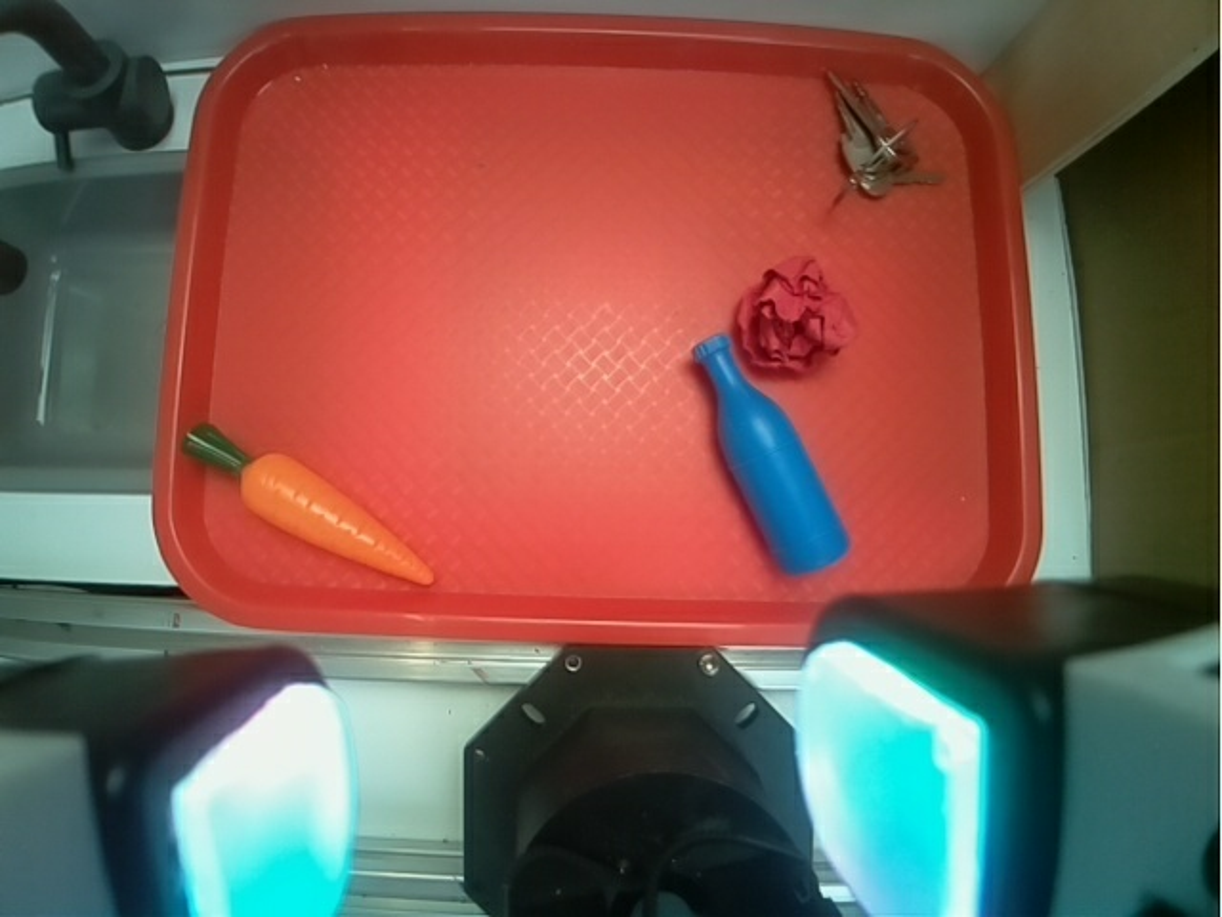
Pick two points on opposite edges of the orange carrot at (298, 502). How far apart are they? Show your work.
True size ≈ 12.8 cm
Edge pixels: (192, 432), (419, 583)
Size in pixels = √((419 - 192)² + (583 - 432)²) = 273 px
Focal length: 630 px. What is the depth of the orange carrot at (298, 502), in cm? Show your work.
Distance = focal length · true size / size in pixels = 630 · 12.8 / 273 = 29.5 cm
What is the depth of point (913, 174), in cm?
31.3
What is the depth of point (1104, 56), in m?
0.236
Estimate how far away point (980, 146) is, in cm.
30.7
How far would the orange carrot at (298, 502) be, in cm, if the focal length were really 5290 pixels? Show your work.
Distance = focal length · true size / size in pixels = 5290 · 12.8 / 273 = 248.0 cm
